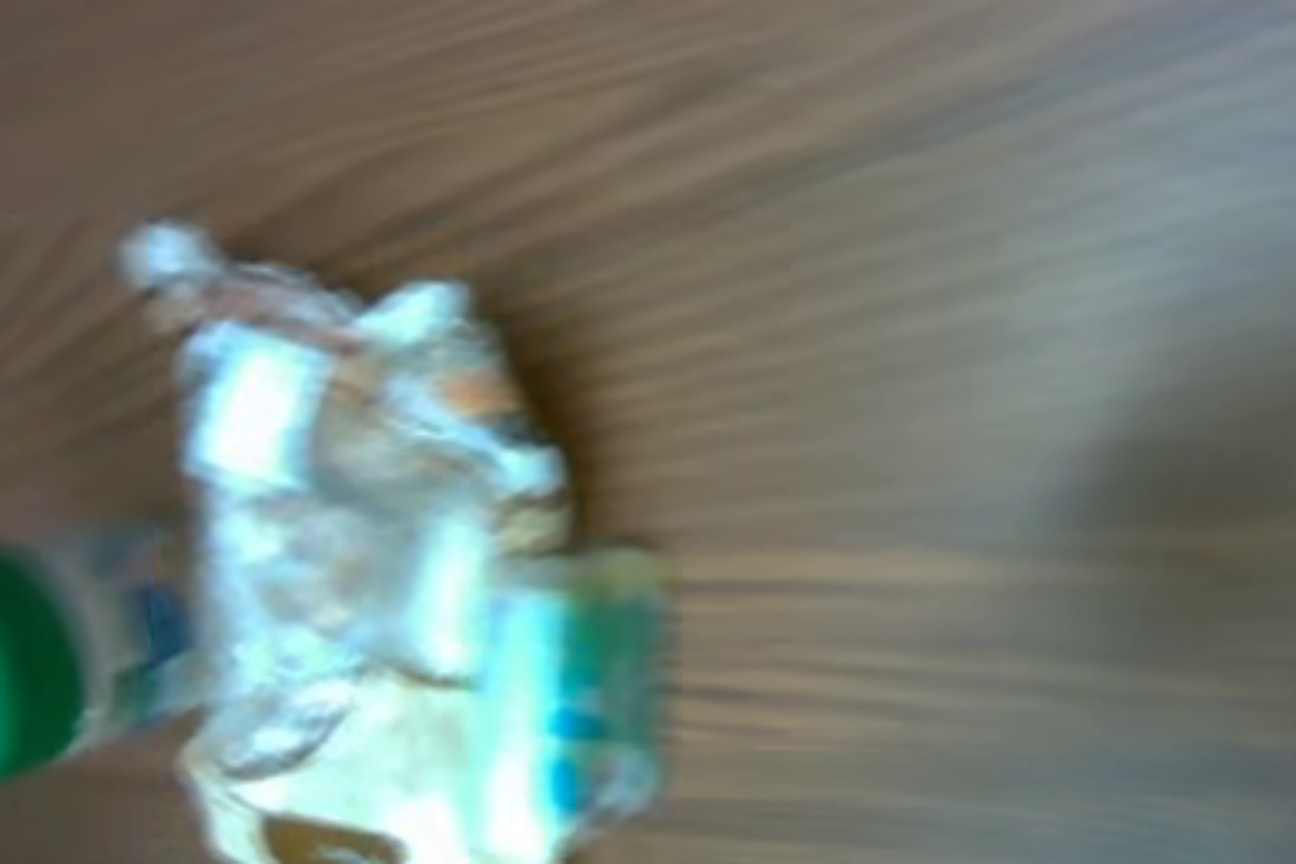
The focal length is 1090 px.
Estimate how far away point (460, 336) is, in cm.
27.0
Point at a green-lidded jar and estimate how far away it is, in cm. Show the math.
Pixel: (21, 637)
Edge pixels: (8, 548), (39, 766)
Apparent span = √((39 - 8)² + (766 - 548)²) = 220 px
Physical span ≈ 6.2 cm
Depth = focal length × physical span / apparent span = 1090 × 6.2 / 220 = 30.7 cm
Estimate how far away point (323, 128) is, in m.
0.31
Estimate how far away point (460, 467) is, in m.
0.29
